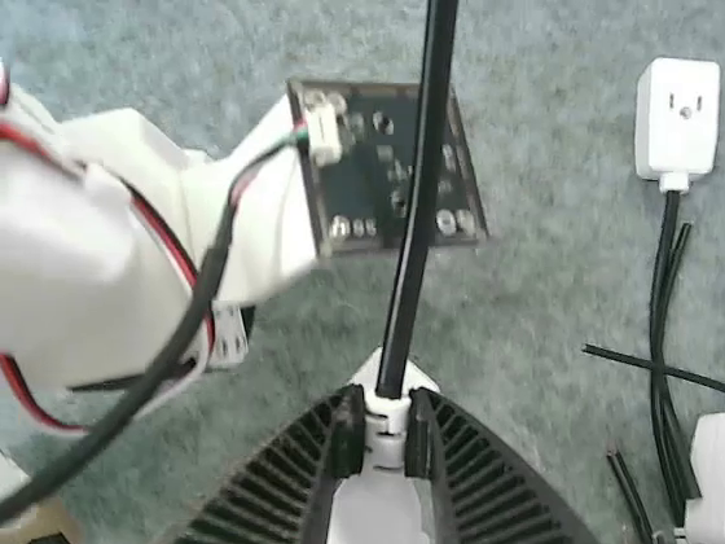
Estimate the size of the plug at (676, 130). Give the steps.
True span: about 5.6 cm
Edges: (674, 190), (679, 60)
Apparent span = sqrt((679 - 674)^2 + (190 - 60)^2) = 130 px
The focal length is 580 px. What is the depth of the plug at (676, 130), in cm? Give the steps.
Distance from the camera = focal length * true span / apparent span = 580 * 5.6 / 130 = 25.0 cm
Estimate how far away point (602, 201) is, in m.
0.26
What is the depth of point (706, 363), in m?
0.25
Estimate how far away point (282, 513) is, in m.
0.09
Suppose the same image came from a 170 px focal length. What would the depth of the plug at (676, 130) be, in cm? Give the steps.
Distance from the camera = focal length * true span / apparent span = 170 * 5.6 / 130 = 7.3 cm
